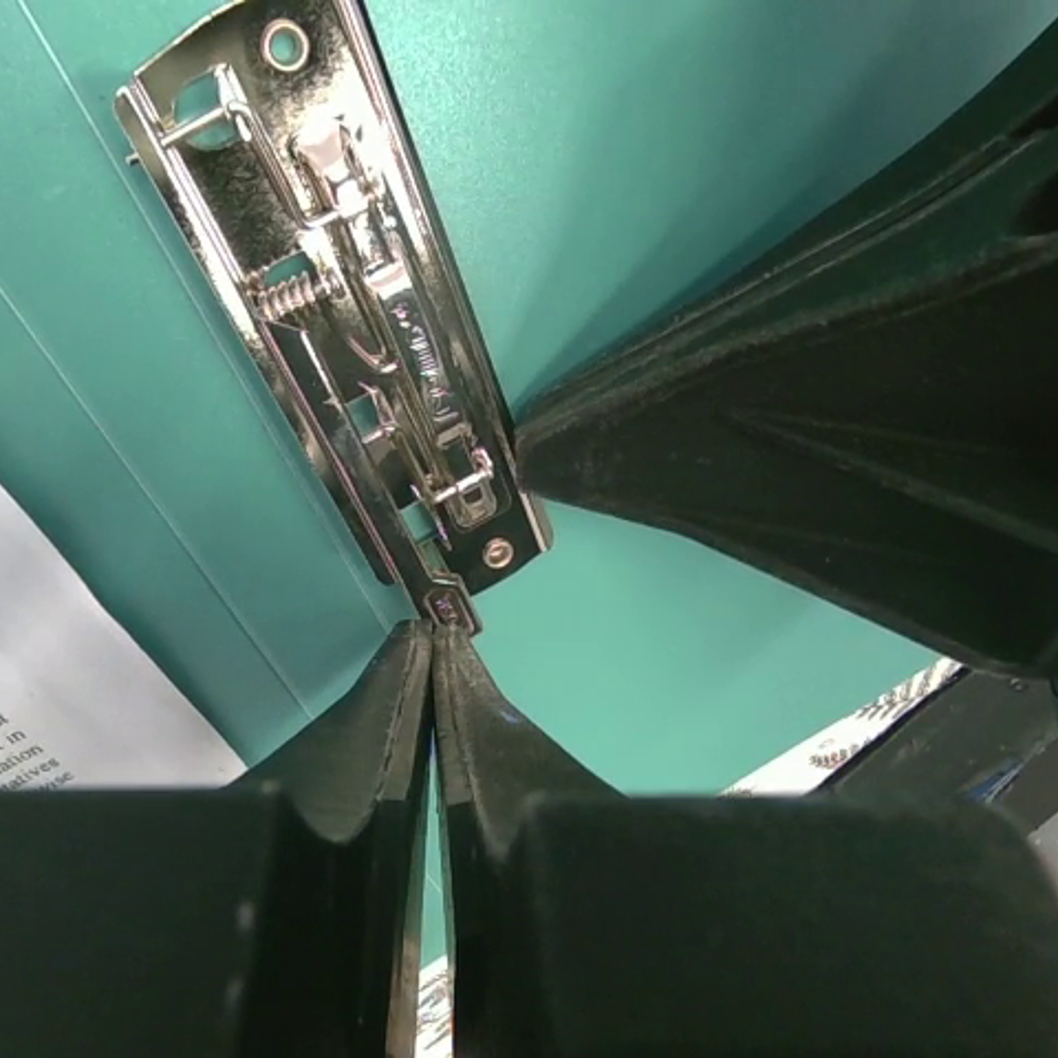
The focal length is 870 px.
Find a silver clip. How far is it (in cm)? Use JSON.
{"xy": [263, 122], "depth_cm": 10.9}
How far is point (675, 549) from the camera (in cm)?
17.9
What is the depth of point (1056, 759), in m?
0.30
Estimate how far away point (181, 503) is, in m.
0.13
